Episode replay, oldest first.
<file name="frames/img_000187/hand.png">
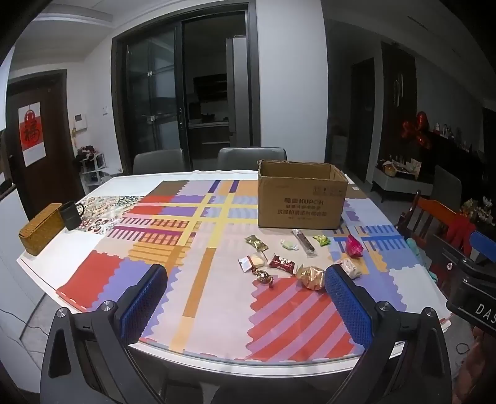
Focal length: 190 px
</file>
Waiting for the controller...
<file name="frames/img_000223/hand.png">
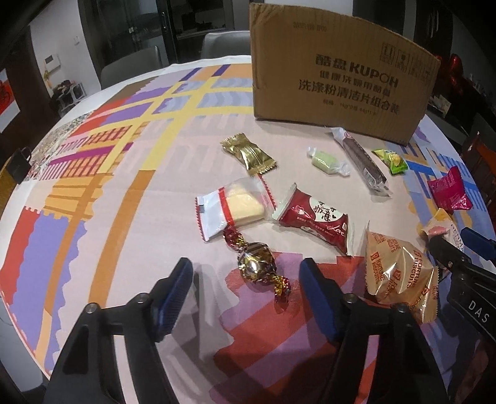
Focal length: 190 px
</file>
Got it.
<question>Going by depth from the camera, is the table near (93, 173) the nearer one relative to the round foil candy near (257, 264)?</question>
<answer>no</answer>
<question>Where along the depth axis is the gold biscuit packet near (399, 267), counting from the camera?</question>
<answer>0.08 m</answer>
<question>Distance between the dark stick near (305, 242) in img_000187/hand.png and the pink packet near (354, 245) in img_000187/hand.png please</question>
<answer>0.12 m</answer>
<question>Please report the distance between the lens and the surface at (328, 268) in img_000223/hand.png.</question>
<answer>0.12 m</answer>
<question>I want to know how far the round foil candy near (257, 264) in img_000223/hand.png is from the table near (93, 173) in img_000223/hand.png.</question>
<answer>0.25 m</answer>
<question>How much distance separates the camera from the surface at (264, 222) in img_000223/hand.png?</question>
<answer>0.15 m</answer>
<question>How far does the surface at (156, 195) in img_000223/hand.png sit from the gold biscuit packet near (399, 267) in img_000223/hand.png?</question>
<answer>0.20 m</answer>
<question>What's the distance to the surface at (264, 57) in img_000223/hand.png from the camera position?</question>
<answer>0.15 m</answer>
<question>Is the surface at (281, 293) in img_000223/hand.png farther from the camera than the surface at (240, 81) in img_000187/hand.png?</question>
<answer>no</answer>
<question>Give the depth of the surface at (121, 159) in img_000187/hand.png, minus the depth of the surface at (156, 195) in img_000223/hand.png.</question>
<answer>1.62 m</answer>
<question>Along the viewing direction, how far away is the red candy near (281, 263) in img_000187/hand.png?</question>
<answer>0.39 m</answer>
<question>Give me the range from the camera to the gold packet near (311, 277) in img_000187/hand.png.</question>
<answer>0.33 m</answer>
